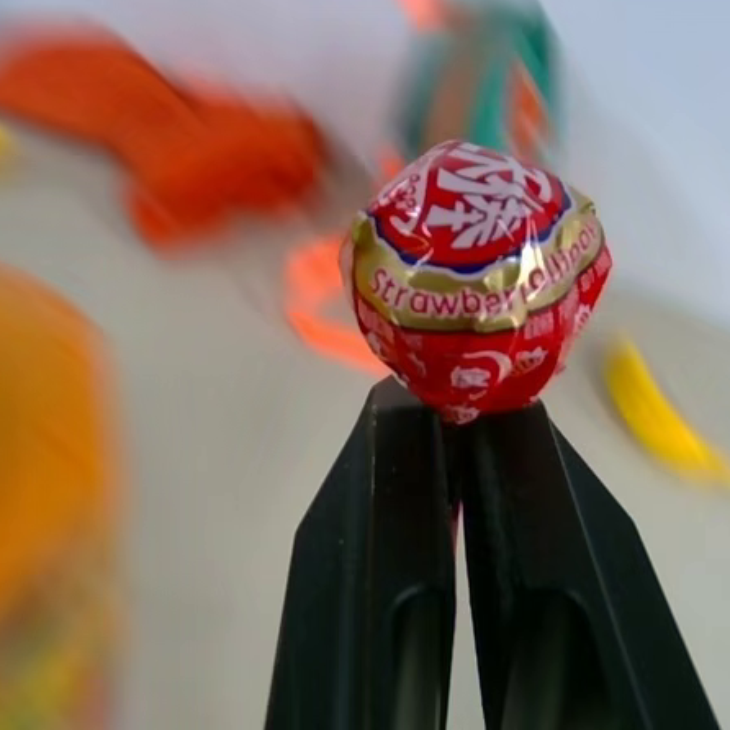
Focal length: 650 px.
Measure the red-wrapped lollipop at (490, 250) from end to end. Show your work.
Actual span ≈ 2.8 cm
Opposite edges: (399, 375), (548, 172)
Apparent span = √((548 − 399)² + (375 − 172)²) = 252 px
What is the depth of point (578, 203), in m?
0.073
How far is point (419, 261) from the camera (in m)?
0.067
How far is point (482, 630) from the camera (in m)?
0.065
